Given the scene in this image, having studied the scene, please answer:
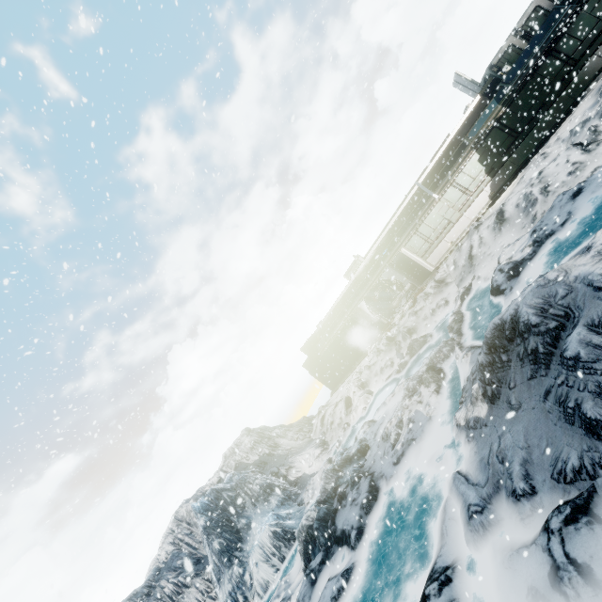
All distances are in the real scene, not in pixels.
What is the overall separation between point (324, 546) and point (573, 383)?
395 inches

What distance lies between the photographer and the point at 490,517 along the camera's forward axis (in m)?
5.81

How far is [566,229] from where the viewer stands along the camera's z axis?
10586 mm

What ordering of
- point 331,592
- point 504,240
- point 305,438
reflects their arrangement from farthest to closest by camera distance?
point 305,438 > point 504,240 > point 331,592

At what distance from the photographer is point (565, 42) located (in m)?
15.1

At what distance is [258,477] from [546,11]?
3289 cm

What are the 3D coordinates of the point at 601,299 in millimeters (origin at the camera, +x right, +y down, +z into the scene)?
(5129, -24, 5137)

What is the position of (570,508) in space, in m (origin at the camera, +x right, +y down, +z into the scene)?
(4.07, 3.13, 4.55)

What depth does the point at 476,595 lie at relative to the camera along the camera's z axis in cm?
532

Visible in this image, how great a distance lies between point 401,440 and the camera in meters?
11.0

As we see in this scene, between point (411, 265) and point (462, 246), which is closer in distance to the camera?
point (462, 246)

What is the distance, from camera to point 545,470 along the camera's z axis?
531 centimetres

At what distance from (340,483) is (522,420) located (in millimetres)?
8486

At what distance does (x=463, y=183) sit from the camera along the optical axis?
61.4ft

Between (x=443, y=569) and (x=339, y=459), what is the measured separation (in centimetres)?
832

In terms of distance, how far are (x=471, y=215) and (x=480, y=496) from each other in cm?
1747

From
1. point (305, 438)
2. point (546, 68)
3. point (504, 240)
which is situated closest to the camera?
point (504, 240)

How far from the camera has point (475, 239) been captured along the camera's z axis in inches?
655

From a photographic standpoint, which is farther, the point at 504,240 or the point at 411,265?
the point at 411,265

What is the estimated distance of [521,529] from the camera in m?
5.27

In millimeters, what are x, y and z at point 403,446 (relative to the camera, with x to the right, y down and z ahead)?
(3644, 5141, 10648)

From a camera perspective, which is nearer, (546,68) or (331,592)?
(331,592)

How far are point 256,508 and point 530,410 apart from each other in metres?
18.8
